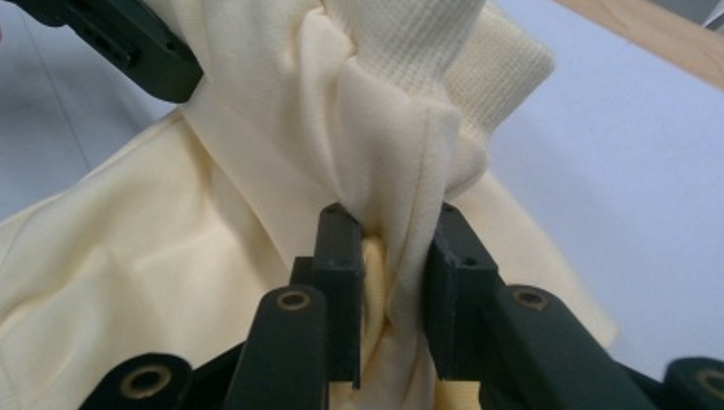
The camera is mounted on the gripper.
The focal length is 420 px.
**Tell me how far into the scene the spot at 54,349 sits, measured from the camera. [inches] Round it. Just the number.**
4

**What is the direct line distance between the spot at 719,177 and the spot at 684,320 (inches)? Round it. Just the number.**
3

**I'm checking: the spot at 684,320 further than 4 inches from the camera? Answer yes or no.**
Yes.

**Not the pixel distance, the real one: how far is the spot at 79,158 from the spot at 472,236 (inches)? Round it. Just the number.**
8

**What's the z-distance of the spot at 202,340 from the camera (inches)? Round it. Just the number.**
5

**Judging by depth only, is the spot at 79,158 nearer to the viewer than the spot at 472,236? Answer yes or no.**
No.

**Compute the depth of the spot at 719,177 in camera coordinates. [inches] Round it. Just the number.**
8

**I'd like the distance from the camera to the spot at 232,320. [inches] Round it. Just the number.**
5

